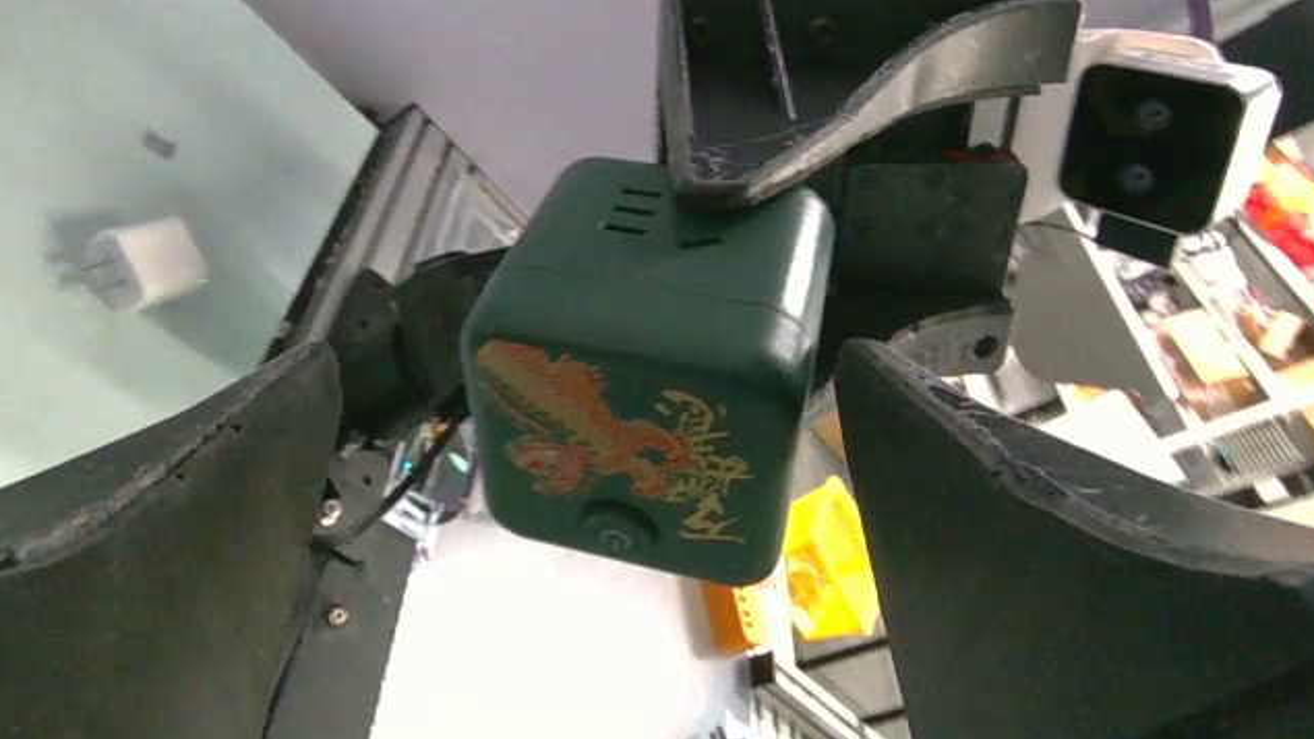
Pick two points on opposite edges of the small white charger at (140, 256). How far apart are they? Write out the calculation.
Physical size ~ 4.4 cm
Edge pixels: (129, 224), (158, 304)
Apparent size = sqrt((158 - 129)**2 + (304 - 224)**2) = 85 px
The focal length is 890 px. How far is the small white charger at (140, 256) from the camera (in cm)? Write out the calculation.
Distance from the camera = focal length * physical size / apparent size = 890 * 4.4 / 85 = 46.1 cm
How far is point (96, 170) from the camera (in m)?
0.49
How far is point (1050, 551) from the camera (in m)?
0.08
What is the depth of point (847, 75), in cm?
20.6
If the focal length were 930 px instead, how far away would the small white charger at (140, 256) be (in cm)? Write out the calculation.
Distance from the camera = focal length * physical size / apparent size = 930 * 4.4 / 85 = 48.1 cm
